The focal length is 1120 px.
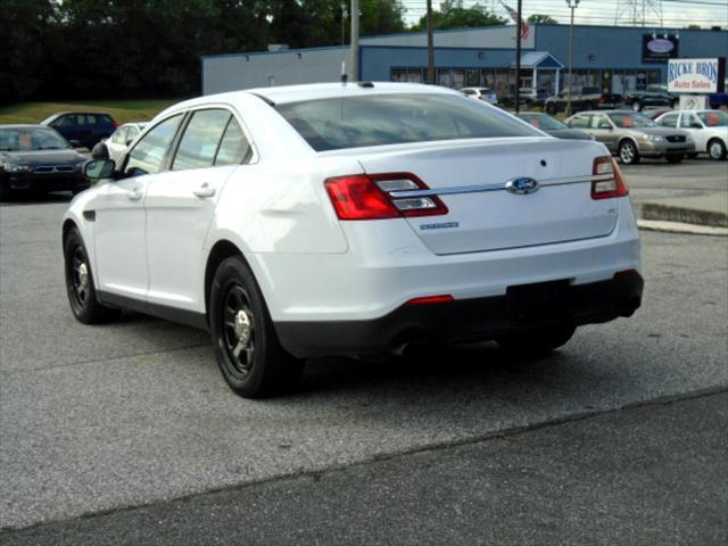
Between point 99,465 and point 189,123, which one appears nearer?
point 99,465

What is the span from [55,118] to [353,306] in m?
40.2

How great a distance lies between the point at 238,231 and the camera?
18.9 ft

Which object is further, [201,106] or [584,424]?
[201,106]

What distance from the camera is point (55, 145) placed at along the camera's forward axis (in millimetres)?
22766

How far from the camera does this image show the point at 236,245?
19.0 feet

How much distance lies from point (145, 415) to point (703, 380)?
299cm

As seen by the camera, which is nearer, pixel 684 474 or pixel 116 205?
pixel 684 474

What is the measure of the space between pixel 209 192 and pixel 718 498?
3.13 metres

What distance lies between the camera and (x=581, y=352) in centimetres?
690

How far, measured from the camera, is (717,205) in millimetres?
14977

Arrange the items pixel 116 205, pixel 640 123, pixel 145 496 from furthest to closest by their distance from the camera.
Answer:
pixel 640 123
pixel 116 205
pixel 145 496

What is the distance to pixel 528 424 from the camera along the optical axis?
5.28 m

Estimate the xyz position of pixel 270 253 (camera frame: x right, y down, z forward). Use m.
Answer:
(-0.46, -0.10, 5.54)

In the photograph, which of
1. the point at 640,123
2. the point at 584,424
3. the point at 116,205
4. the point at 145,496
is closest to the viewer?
the point at 145,496

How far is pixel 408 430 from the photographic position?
5246 millimetres

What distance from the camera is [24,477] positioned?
4.71 metres

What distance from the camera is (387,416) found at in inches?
217

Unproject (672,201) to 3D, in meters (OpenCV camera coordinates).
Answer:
(4.25, -0.98, 15.36)

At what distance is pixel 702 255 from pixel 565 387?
586cm

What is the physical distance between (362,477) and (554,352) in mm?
2604

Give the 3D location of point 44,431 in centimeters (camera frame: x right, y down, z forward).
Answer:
(-154, 77, 540)

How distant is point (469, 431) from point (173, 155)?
282 centimetres
